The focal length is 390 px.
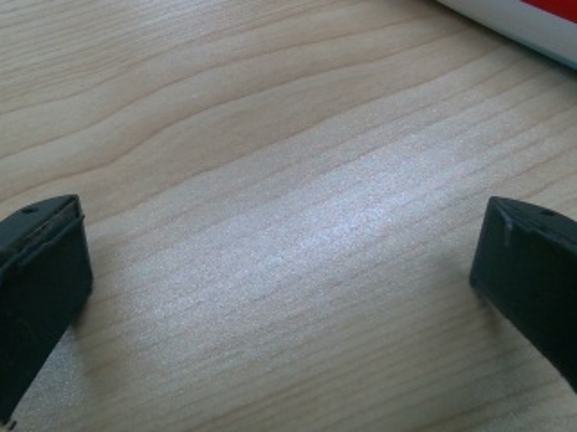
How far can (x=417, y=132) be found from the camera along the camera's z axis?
0.121m

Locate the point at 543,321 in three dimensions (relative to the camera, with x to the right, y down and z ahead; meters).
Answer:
(0.044, 0.018, 0.072)

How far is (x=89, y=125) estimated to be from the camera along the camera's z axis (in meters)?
0.111

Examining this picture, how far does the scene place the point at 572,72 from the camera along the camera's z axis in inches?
5.32

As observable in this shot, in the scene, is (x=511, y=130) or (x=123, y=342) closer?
(x=123, y=342)

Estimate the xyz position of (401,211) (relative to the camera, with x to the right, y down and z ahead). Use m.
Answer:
(0.031, -0.001, 0.110)

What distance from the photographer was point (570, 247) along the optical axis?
0.065 meters

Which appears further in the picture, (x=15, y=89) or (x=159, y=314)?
(x=15, y=89)

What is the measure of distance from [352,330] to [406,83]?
80 mm

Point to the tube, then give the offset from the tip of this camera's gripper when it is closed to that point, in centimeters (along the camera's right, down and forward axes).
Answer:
(558, 35), offset (7.9, -6.1, 0.7)

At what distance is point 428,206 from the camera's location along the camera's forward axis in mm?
112

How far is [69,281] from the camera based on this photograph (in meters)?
0.075

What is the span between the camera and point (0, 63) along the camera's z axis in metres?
0.117

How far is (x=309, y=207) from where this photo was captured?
108mm

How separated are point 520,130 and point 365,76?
0.050m

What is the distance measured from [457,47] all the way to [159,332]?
129 mm

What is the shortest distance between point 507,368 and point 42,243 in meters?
0.106

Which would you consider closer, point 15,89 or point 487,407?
point 487,407
